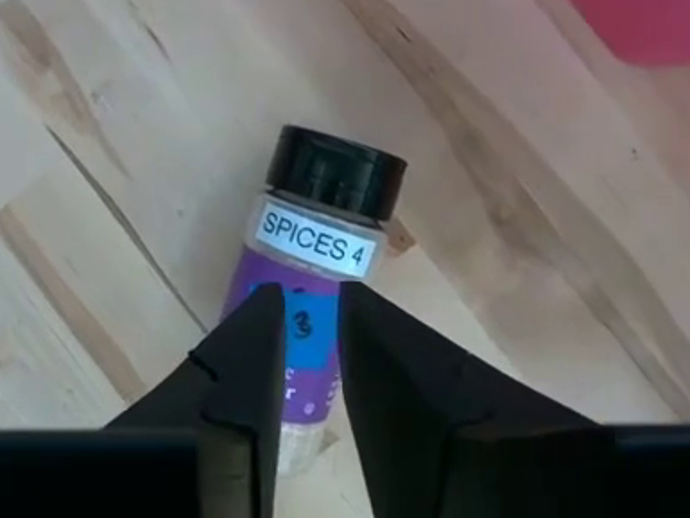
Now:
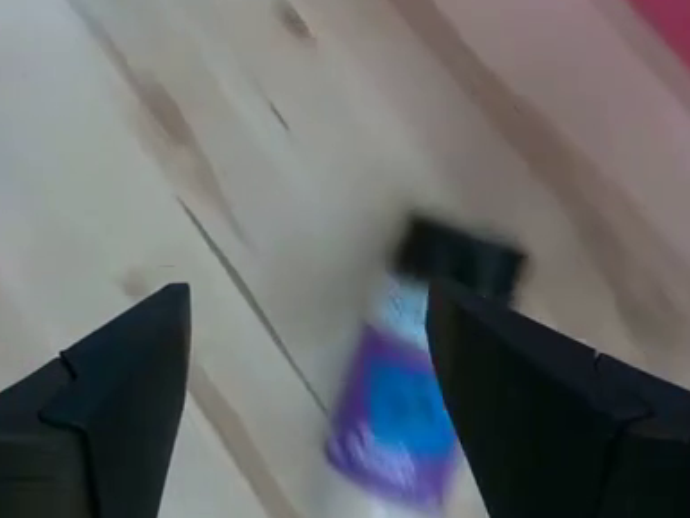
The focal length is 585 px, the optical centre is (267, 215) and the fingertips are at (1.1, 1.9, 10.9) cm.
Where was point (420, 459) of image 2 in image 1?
[300, 376]
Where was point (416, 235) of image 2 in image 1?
[294, 148]
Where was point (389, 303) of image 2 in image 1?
[267, 223]
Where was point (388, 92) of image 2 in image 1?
[265, 7]
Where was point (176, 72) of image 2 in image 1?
out of view
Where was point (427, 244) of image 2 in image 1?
[305, 158]
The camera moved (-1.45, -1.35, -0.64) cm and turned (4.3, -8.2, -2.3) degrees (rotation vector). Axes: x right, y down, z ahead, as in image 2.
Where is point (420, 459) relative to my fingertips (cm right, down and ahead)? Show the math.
In image 1: (300, 376)
Lens distortion: small
Without the rotation = (300, 376) rotated by (-4.3, 8.2, 2.3) degrees = (379, 431)
Disparity in x = 379 - 420 = -41 px
Pixels from centre = 379 - 267 = 112 px
Depth = (focal length · move right - pixels from centre · move ahead) / disparity = (585 · (-1.45) - 112 · (-0.64)) / (-41) = (-848.25 - (-71.68)) / (-41) = -776.57 / (-41) = 18.9 cm
Right of the camera = (x - centre x) · depth / focal length = (420 - 267) · 18.9 / 585 = 4.9 cm
Down from the camera = (y - centre y) · depth / focal length = (459 - 215) · 18.9 / 585 = 7.9 cm
From the fingertips = (right, down, depth) - fingertips = (4.9, 7.9, 18.9) - (1.1, 1.9, 10.9) = (3.8, 6.0, 8.0) cm
Would the fingertips close on that exact spot? no
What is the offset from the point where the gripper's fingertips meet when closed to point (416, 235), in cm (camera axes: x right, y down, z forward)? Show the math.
In image 1: (294, 148)
Lens distortion: small
Without the rotation = (294, 148) rotated by (-4.3, 8.2, 2.3) degrees = (380, 194)
Disparity in y = 194 - 235 = -41 px
Pixels from centre = 194 - 215 = -21 px
Depth = (focal length · move down - pixels from centre · move ahead) / disparity = (585 · (-1.35) - (-21) · (-0.64)) / (-41) = (-789.75 - 13.44) / (-41) = -803.19 / (-41) = 19.6 cm
Right of the camera = (x - centre x) · depth / focal length = (416 - 267) · 19.6 / 585 = 5.0 cm
Down from the camera = (y - centre y) · depth / focal length = (235 - 215) · 19.6 / 585 = 0.7 cm
From the fingertips = (right, down, depth) - fingertips = (5.0, 0.7, 19.6) - (1.1, 1.9, 10.9) = (3.9, -1.2, 8.7) cm
Would the fingertips close on that exact spot? no
